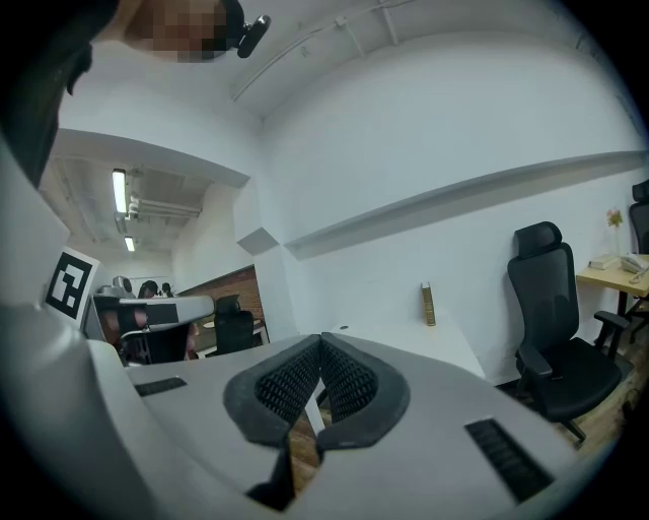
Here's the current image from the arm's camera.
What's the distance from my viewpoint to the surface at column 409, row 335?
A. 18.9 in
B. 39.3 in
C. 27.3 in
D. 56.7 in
C. 27.3 in
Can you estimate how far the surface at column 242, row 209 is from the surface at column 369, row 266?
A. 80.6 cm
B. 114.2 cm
B. 114.2 cm
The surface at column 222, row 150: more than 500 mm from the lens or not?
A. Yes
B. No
A. Yes
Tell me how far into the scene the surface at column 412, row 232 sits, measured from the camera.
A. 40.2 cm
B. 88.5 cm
B. 88.5 cm
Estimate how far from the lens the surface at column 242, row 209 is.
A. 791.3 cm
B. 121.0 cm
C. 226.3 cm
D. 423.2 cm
B. 121.0 cm
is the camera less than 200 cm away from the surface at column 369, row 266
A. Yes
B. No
A. Yes
